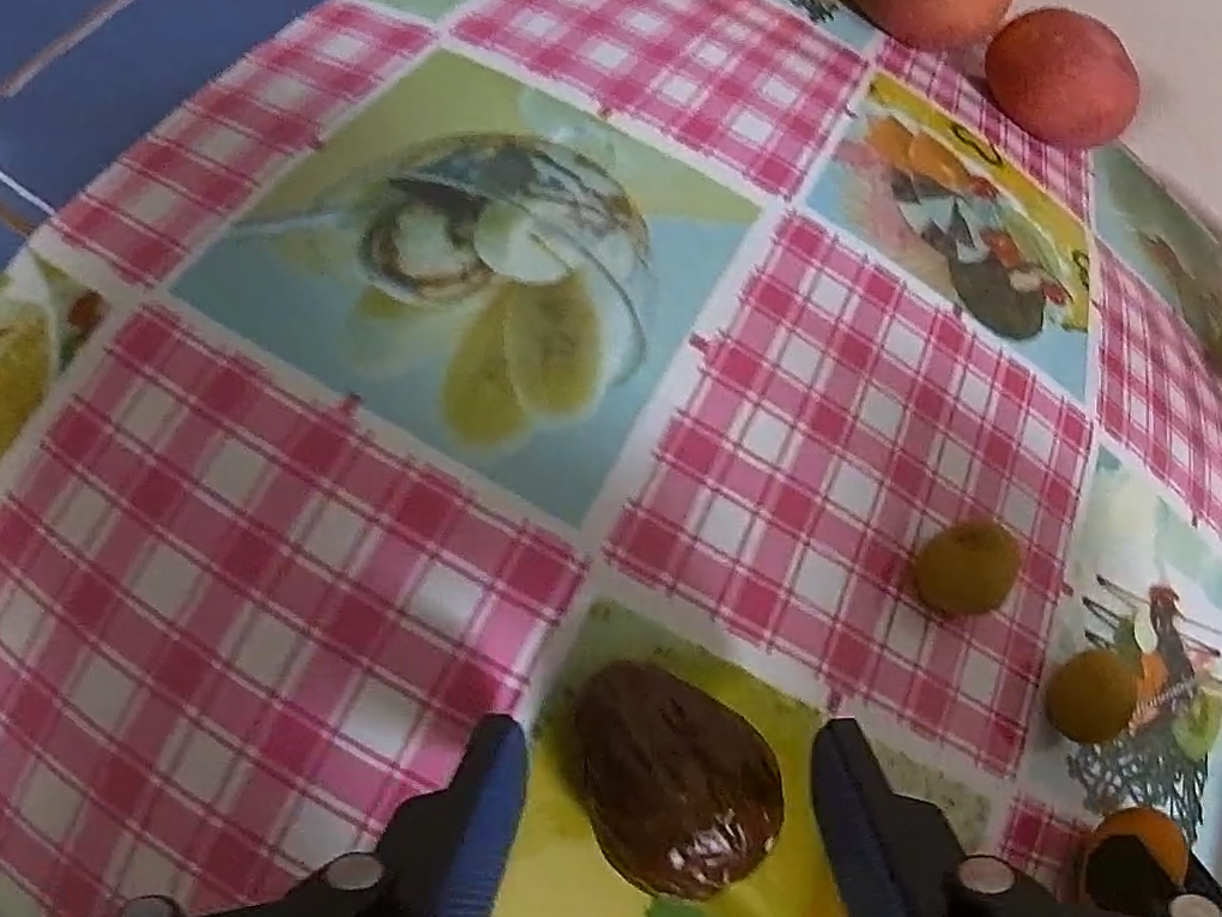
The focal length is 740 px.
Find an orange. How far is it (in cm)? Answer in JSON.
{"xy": [1143, 826], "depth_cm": 14.5}
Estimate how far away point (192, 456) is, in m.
0.129
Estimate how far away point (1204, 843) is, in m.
0.186
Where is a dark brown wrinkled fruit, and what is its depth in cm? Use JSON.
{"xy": [681, 798], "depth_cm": 11.3}
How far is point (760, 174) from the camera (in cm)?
20.0
